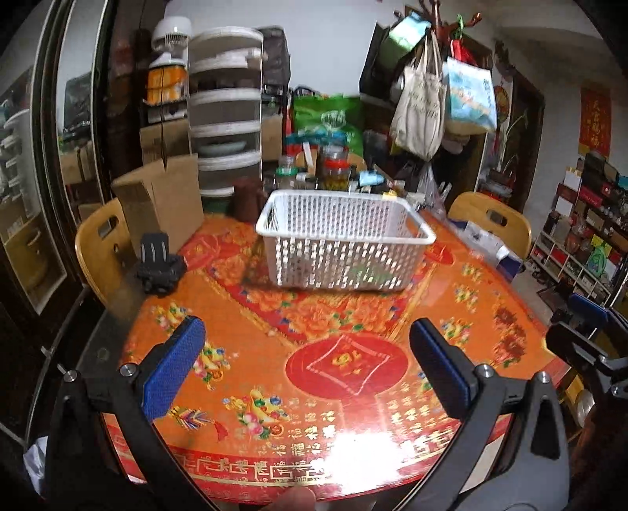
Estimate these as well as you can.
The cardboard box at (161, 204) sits 439 millimeters from the camera.
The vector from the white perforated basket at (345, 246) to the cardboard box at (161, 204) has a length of 384 millimeters.
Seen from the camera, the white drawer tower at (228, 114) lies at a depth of 587 millimeters.
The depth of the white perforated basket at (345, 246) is 373 millimeters.
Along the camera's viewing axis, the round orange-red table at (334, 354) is 328 millimeters out.
